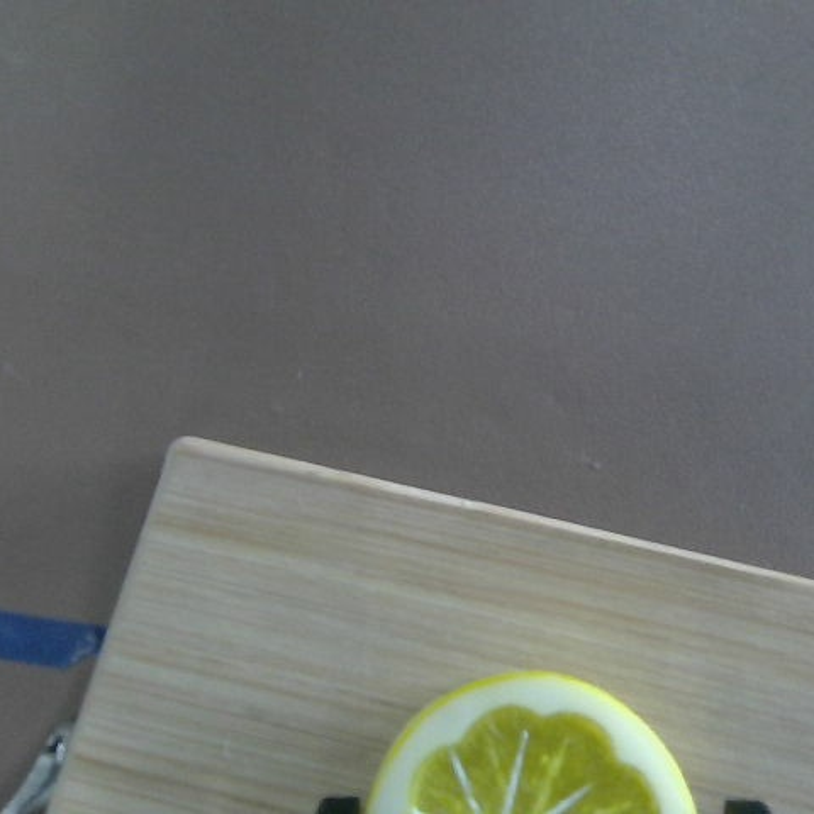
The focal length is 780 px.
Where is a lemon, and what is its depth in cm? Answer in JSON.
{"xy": [518, 741], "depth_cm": 12.7}
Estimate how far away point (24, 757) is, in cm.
16.8
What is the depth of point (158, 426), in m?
0.186
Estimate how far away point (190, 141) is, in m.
0.204
